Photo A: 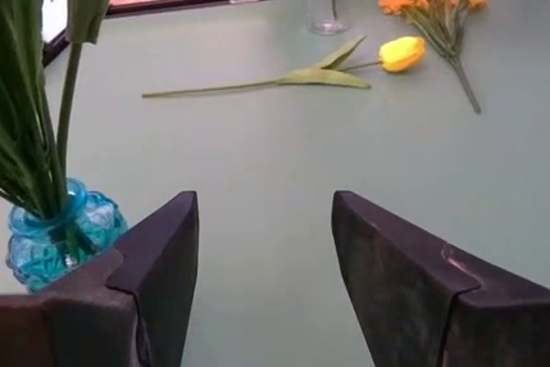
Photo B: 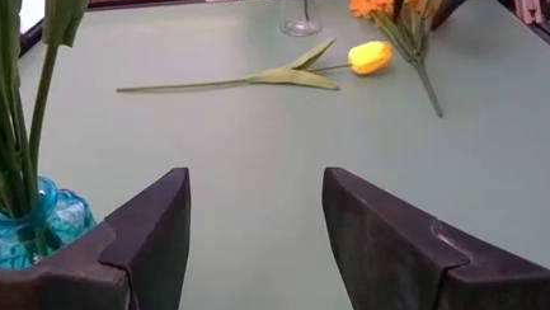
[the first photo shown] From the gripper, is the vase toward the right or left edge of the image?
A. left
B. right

A.

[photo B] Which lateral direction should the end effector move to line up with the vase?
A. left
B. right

A.

